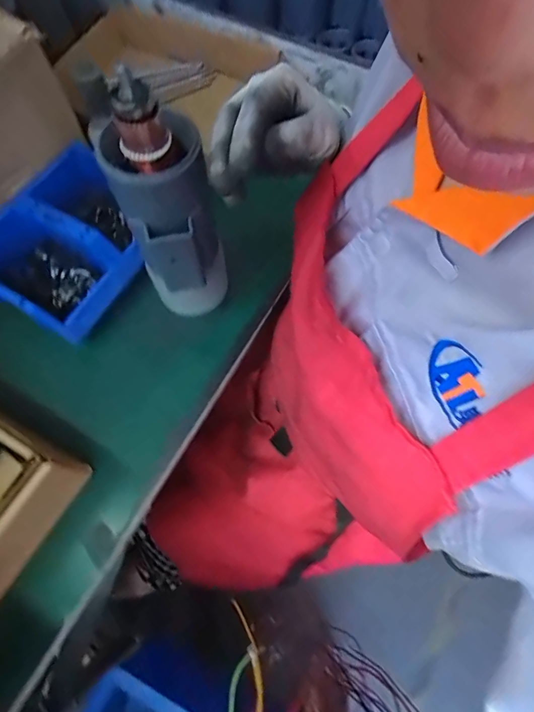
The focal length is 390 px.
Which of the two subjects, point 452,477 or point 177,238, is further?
point 177,238

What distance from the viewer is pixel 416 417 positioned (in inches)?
8.34

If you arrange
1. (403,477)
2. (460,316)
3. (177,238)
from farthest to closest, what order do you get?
(177,238) → (403,477) → (460,316)

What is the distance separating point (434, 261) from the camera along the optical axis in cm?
20.3

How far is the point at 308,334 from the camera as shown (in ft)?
0.937

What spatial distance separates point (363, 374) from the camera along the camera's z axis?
0.230m

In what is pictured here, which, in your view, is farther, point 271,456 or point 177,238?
point 271,456

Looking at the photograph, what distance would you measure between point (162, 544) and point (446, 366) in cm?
60.6

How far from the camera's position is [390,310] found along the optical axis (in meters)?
0.226

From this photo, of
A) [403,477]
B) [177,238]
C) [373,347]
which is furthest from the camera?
[177,238]

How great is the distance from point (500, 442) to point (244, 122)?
0.228 meters

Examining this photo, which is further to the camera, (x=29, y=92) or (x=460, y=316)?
(x=29, y=92)

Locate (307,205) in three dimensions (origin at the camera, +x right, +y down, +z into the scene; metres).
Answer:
(0.032, -0.120, 0.310)

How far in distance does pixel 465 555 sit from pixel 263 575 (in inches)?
16.24

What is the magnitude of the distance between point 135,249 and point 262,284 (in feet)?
0.561

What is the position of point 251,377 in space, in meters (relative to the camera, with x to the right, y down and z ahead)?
(-0.020, 0.029, 0.508)

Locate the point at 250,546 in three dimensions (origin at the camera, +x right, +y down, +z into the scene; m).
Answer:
(-0.023, 0.261, 0.535)

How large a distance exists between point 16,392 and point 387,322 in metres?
0.394

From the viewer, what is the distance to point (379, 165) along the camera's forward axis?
0.250 metres

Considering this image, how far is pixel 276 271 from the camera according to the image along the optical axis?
0.542 metres

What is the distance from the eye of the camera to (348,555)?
1.505 ft

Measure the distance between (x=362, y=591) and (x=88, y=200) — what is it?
0.809m

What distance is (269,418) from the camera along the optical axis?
458 mm
